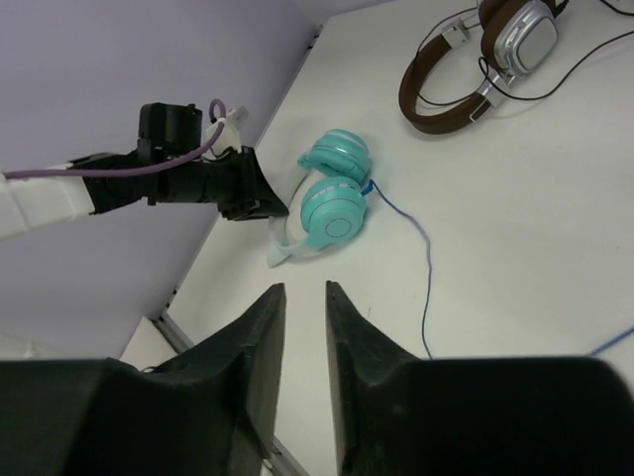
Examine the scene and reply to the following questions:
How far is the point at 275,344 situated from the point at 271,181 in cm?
61.9

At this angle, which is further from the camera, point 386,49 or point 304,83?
point 304,83

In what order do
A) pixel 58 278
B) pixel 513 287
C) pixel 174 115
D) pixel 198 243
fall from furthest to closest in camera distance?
pixel 198 243 → pixel 58 278 → pixel 174 115 → pixel 513 287

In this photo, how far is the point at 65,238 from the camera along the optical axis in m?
0.683

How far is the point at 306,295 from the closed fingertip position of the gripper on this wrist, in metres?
0.390

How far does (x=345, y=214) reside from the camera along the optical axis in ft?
1.591

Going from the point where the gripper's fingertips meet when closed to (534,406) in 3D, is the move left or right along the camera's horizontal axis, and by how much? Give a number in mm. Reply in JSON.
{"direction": "right", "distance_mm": 22}

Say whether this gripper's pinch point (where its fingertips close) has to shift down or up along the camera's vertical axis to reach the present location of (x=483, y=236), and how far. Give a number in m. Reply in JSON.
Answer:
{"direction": "up", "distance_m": 0.024}

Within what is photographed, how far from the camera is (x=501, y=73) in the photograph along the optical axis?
1.414 ft

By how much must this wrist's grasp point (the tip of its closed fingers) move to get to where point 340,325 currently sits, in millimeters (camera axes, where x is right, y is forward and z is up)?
(11, -51, -2)

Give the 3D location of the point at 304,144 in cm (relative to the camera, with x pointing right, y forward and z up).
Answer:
(-2.5, 68.3, 16.8)

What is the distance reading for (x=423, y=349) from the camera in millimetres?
397

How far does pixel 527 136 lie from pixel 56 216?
1.658ft

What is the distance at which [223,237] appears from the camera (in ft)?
2.408

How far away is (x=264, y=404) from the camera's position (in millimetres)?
82

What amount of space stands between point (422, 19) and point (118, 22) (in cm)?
50.6

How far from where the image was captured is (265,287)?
23.49 inches

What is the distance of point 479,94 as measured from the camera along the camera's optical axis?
435mm

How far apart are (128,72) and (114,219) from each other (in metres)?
0.264

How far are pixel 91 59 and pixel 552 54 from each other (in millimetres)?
681

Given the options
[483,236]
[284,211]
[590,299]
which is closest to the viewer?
[590,299]

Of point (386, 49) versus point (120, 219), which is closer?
point (386, 49)

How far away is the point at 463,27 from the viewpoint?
50.5 centimetres

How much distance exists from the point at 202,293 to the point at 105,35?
466 mm

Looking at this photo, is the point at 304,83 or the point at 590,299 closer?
the point at 590,299

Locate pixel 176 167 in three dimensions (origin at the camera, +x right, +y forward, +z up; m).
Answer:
(-0.169, 0.464, 0.088)

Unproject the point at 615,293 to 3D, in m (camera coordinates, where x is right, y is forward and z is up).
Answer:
(0.239, 0.311, -0.042)
